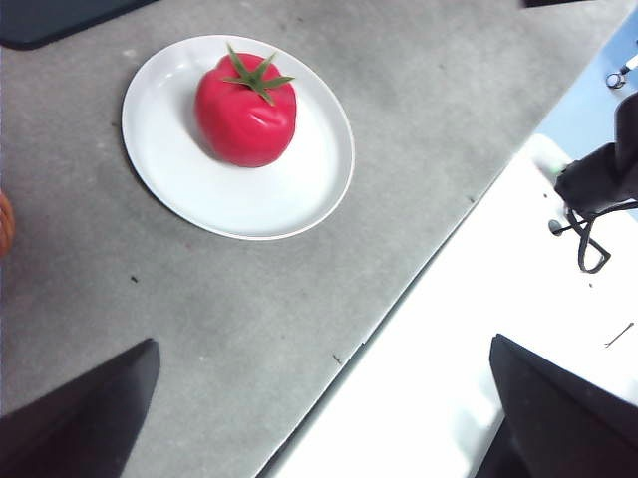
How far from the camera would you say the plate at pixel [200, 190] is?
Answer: 0.350 m.
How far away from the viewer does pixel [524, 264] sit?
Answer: 0.451 m.
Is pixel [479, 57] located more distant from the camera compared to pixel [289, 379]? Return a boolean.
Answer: True
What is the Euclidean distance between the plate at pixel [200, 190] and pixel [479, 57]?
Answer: 0.384 m.
